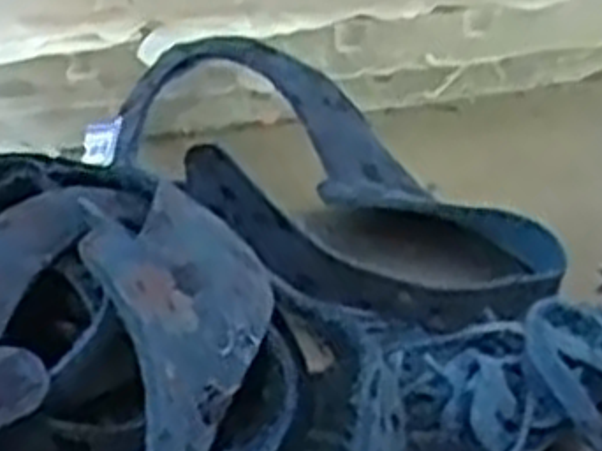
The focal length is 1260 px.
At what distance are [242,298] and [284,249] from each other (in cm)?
13.0

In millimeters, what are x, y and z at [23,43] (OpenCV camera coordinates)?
(-160, -105, 716)

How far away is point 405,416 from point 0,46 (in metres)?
0.355

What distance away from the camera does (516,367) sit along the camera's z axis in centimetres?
50.3

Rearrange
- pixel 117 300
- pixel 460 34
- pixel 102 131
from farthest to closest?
pixel 460 34 → pixel 102 131 → pixel 117 300

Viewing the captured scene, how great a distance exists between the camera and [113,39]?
73.5cm

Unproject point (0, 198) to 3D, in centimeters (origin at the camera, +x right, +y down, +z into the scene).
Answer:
(-12.9, -1.2, 53.6)

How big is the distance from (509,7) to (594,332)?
1.058ft

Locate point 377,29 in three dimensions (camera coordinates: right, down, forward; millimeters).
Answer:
(46, -119, 772)

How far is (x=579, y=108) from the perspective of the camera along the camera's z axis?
83.6 cm

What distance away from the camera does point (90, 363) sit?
1.421ft

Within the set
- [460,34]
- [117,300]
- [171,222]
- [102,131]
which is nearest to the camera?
[117,300]

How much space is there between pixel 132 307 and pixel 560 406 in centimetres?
17.3

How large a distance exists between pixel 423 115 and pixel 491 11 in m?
0.076

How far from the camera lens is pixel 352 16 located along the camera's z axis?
0.766m

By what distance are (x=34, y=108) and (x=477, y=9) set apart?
0.913ft

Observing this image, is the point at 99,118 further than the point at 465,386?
Yes

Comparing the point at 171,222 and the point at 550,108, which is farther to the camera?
the point at 550,108

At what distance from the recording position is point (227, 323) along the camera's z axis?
45.0 cm

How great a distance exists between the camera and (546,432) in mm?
492

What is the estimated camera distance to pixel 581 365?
51.9 cm

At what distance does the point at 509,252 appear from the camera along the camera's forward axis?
0.635m
